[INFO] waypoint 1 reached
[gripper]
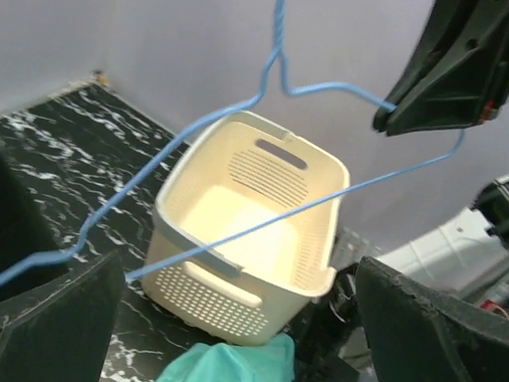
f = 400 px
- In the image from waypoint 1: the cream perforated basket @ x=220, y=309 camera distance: 55.4 centimetres
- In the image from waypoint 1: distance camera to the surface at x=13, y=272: 25.6 centimetres
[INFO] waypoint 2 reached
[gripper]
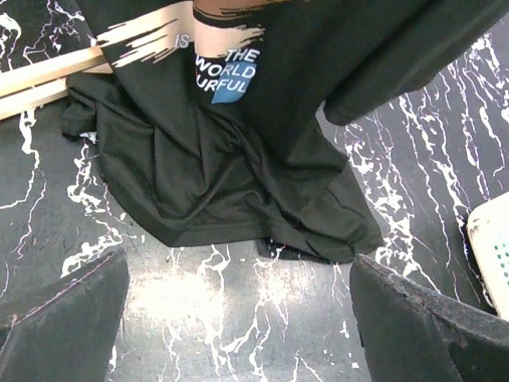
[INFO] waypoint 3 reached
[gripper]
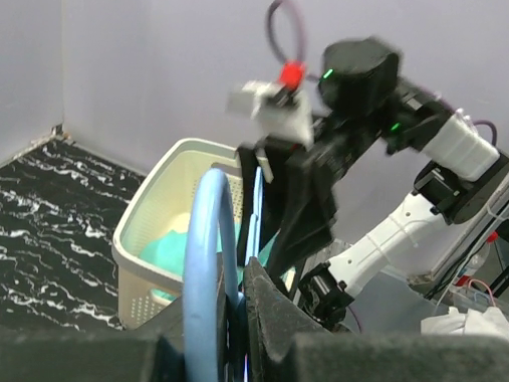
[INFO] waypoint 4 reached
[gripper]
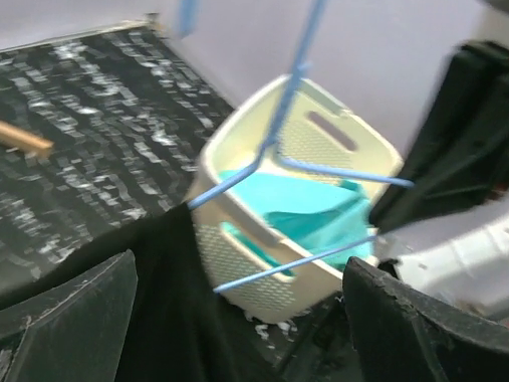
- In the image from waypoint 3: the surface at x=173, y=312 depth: 8.7 centimetres
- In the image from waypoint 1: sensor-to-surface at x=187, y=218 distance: 76.0 centimetres
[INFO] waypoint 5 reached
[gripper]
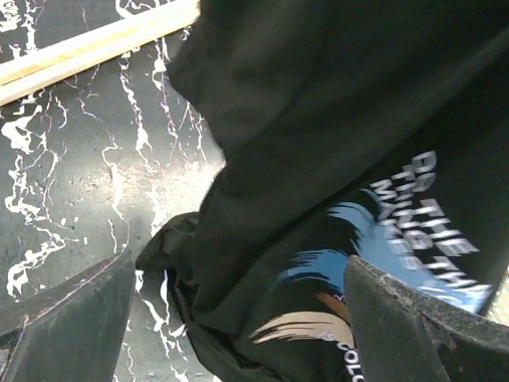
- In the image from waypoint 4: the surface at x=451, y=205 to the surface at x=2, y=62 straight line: 73.0 centimetres
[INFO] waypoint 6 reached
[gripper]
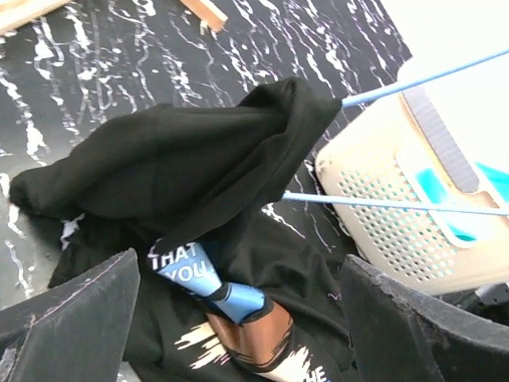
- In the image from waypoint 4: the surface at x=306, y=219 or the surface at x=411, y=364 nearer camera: The surface at x=411, y=364
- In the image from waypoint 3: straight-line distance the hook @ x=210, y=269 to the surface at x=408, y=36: 76.0 centimetres
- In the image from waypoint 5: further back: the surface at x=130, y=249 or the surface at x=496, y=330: The surface at x=130, y=249
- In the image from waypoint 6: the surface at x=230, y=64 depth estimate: 54.3 centimetres
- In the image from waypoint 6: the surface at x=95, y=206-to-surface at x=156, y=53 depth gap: 21.3 centimetres
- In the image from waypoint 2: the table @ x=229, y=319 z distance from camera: 35.6 centimetres
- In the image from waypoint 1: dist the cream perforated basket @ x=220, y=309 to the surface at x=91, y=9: 73.7 centimetres
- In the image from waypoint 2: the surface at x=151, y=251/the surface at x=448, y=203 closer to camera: The surface at x=151, y=251
